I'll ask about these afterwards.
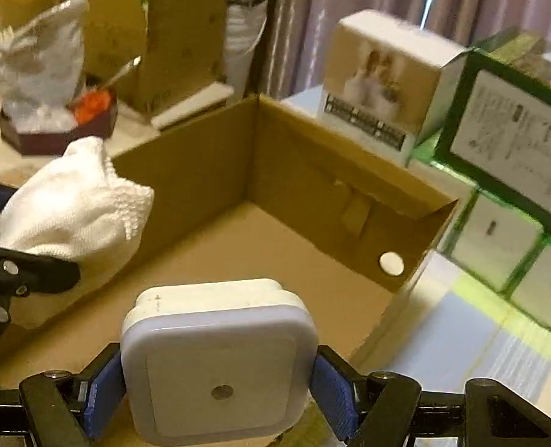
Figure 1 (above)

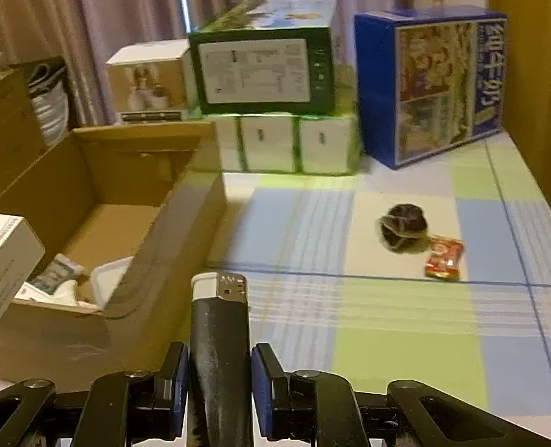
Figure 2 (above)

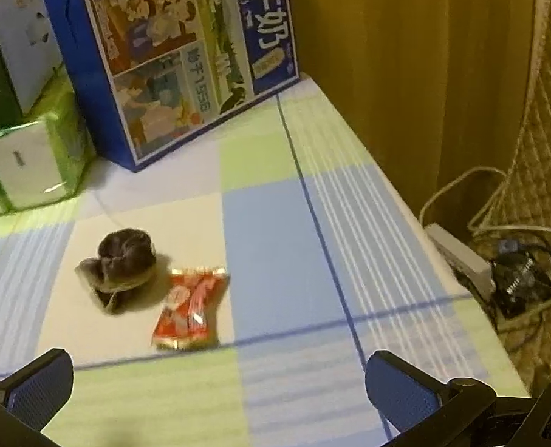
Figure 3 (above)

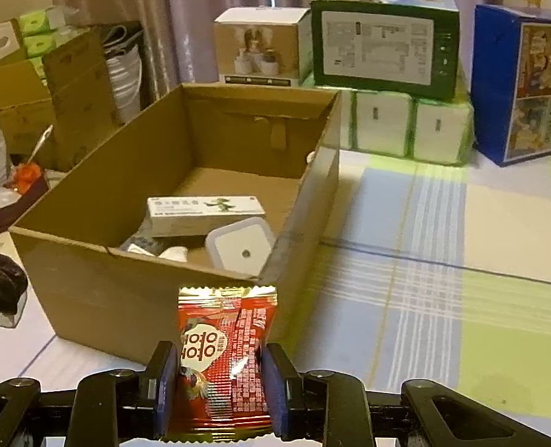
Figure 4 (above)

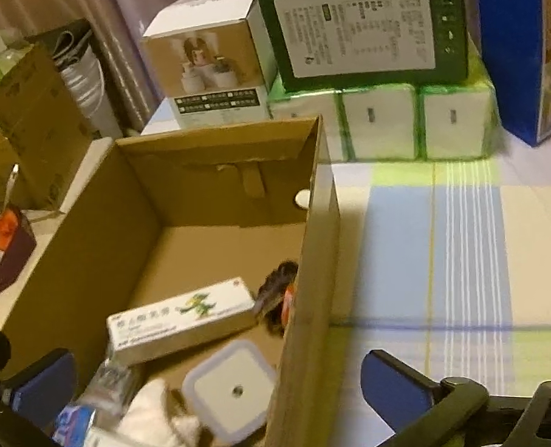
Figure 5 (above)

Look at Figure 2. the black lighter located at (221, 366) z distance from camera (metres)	0.141
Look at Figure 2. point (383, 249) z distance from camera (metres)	0.552
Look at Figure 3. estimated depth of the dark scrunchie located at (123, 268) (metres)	0.310
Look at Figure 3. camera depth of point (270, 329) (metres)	0.302
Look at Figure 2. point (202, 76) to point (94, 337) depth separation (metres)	0.334
